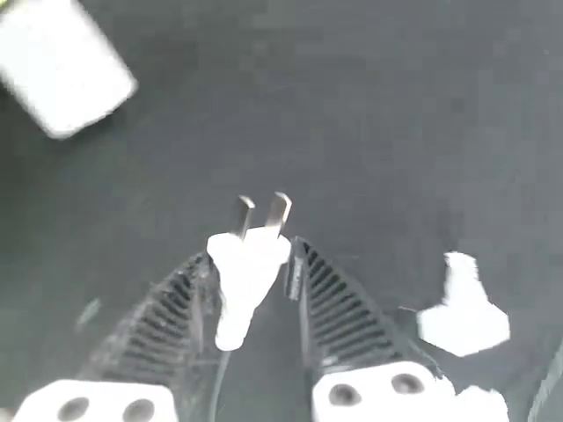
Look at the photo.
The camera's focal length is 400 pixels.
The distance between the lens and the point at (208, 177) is 22.4 cm.
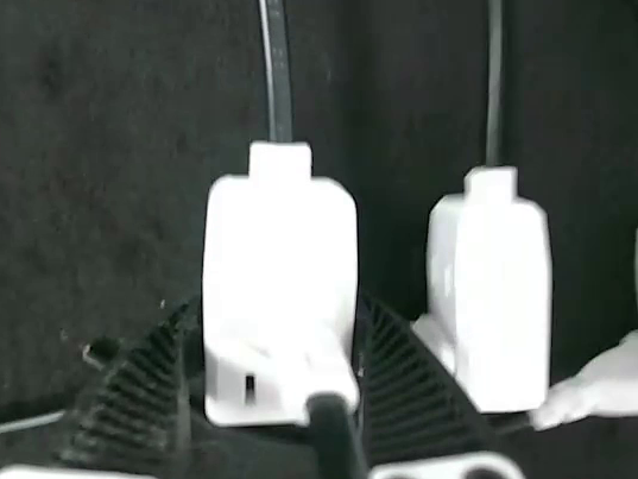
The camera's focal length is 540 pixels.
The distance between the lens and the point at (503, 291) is 12.3 cm.
